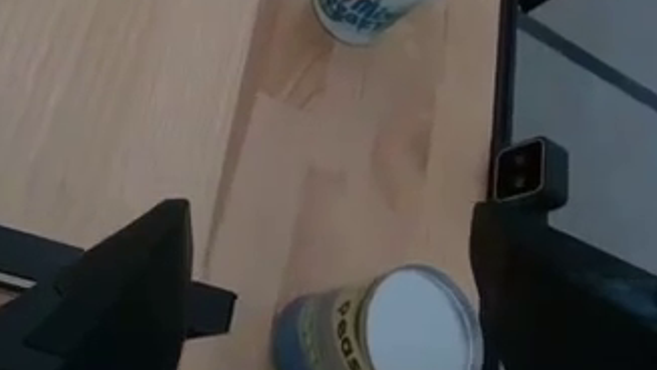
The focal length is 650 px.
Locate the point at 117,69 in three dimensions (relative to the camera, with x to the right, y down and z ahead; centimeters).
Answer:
(-7.5, -4.1, 22.2)

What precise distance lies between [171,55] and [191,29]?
0.59 inches

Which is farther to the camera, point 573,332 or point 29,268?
point 29,268

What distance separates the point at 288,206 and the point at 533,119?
5.106 feet

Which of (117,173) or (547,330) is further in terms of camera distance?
(117,173)

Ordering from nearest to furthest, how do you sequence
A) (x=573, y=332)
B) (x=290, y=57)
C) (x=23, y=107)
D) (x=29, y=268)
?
1. (x=573, y=332)
2. (x=29, y=268)
3. (x=23, y=107)
4. (x=290, y=57)

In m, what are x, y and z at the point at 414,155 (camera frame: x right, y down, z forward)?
(0.062, -0.022, 0.480)

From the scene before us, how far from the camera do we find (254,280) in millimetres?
389

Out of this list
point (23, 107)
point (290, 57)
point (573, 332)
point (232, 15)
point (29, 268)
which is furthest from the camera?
point (290, 57)

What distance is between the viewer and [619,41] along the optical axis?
7.132ft

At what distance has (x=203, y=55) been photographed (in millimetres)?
242

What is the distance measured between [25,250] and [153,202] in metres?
0.062

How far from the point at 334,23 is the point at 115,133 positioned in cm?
27.7

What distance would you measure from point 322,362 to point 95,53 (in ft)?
0.635

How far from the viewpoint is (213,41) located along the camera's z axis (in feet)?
0.807

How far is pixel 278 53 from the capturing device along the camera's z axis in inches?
17.43

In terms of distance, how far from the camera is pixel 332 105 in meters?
0.454

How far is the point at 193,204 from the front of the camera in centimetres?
22.4

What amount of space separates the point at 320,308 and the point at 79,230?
6.78 inches

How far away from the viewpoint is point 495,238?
3.89 inches

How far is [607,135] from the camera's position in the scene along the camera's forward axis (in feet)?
6.512

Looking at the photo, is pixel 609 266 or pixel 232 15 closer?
pixel 609 266

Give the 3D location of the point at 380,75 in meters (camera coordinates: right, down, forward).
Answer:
(0.038, -0.083, 0.486)
